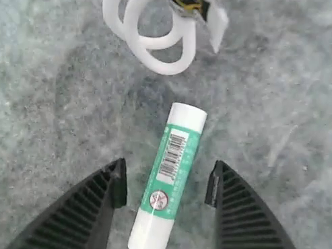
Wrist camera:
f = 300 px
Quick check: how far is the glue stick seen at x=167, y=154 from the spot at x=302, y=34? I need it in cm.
11.1 centimeters
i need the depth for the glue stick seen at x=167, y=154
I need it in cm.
15.6 centimeters
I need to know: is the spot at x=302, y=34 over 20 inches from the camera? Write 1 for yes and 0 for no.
0
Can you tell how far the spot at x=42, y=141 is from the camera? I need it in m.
0.165 meters
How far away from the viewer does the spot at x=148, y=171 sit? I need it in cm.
16.9 centimeters
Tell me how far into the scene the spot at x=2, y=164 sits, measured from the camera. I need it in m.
0.162 meters
